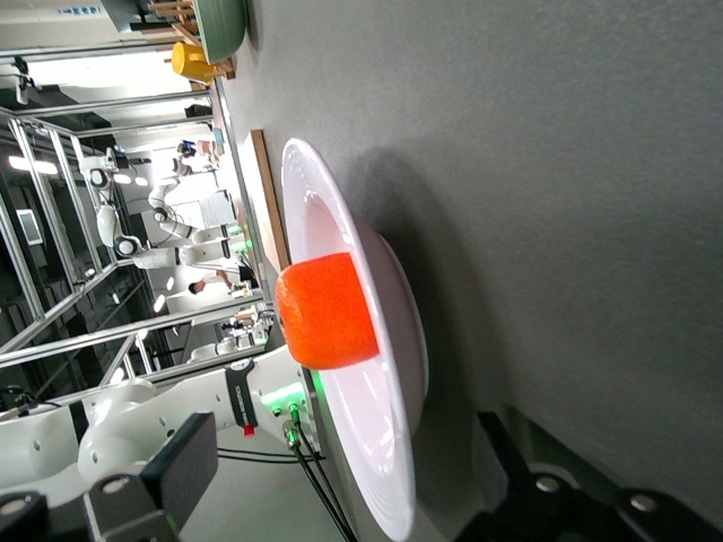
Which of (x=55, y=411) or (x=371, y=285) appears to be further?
(x=55, y=411)

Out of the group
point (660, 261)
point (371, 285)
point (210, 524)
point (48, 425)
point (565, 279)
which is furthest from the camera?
point (210, 524)

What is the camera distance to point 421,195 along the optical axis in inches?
7.05

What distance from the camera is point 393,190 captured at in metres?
0.207

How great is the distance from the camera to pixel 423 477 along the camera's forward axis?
26.3cm

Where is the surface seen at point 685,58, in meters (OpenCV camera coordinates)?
(0.053, -0.035, 0.071)

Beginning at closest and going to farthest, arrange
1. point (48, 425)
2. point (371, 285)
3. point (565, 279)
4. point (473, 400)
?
point (565, 279), point (371, 285), point (473, 400), point (48, 425)

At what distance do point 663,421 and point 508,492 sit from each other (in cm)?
4.0

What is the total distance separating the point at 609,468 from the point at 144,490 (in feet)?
0.379

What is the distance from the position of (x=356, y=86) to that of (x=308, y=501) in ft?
2.624

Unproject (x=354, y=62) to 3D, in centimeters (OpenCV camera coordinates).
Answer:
(-0.6, -10.5, 21.8)

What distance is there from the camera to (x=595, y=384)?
0.353ft

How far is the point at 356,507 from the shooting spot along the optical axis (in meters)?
0.575

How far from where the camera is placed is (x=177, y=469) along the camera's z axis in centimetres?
12.1

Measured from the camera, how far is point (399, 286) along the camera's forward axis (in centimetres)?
17.2

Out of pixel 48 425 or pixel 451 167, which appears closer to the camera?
pixel 451 167

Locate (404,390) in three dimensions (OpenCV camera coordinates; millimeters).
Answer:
(14, 42, 155)

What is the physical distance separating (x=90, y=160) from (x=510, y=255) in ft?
9.318

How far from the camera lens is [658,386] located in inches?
3.56

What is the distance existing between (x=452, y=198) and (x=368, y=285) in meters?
0.044

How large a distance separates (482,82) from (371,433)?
0.212 metres

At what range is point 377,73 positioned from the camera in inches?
7.61

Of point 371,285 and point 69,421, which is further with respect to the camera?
point 69,421
